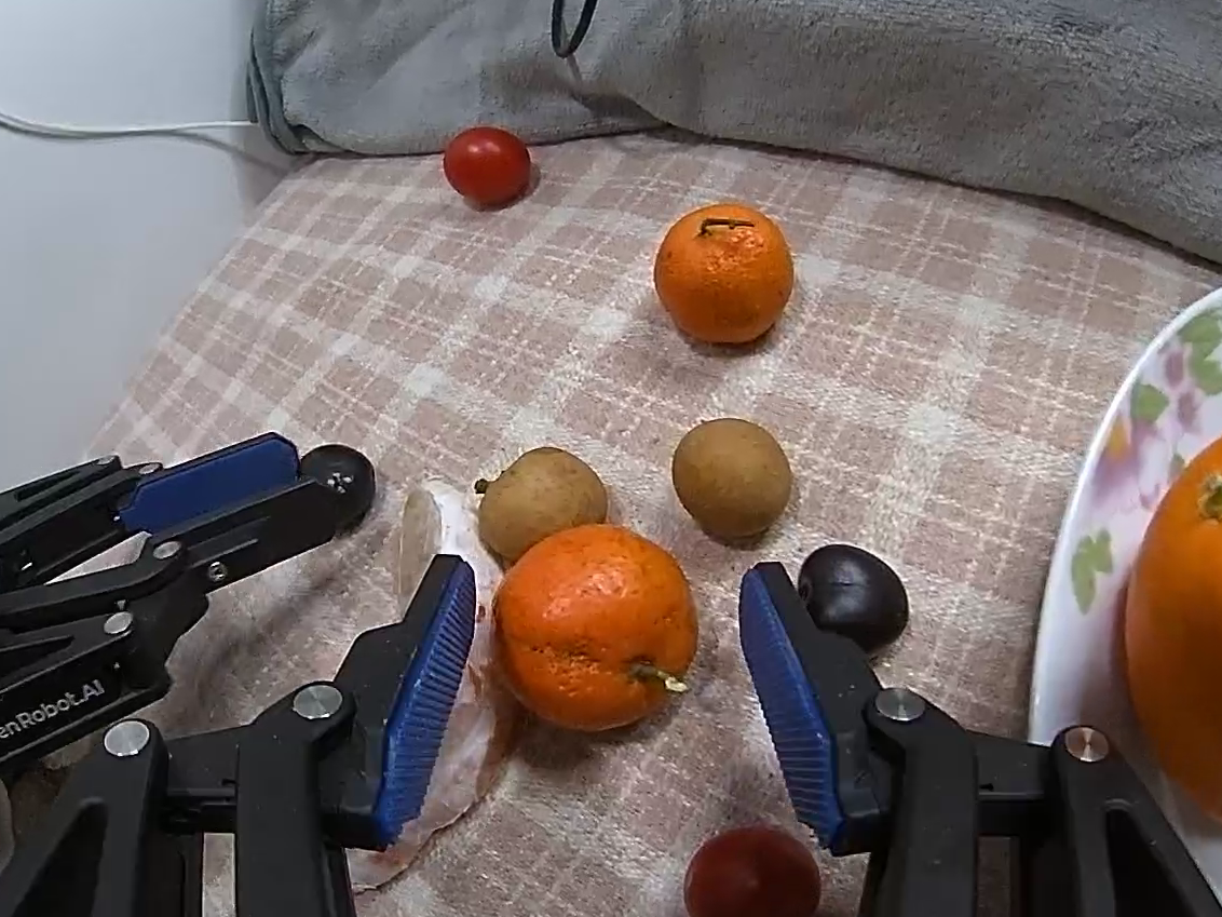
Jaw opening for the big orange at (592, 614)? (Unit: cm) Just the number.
3.7
